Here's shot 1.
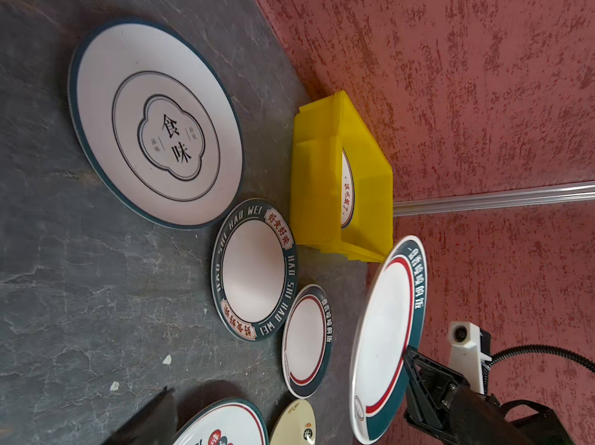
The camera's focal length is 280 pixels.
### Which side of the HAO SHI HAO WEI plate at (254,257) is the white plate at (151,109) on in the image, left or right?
left

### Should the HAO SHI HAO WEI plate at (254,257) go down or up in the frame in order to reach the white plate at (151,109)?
up

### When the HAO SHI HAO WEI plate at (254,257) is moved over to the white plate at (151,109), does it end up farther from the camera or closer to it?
closer

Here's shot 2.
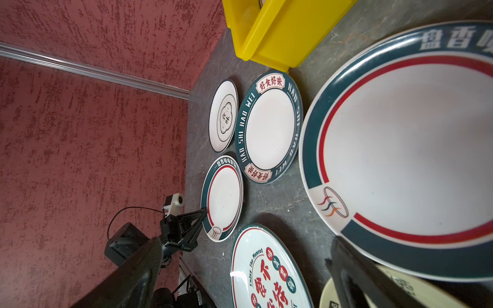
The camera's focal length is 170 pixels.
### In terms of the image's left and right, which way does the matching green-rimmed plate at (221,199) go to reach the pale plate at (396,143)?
right

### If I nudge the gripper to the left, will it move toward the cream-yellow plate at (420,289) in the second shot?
no

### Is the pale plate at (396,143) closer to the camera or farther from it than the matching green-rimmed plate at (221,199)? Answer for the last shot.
closer

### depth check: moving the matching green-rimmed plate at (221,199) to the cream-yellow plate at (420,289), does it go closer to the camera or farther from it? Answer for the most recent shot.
closer

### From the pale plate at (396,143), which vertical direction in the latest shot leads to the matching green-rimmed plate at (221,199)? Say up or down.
down

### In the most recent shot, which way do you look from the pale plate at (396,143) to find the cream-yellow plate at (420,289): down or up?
down

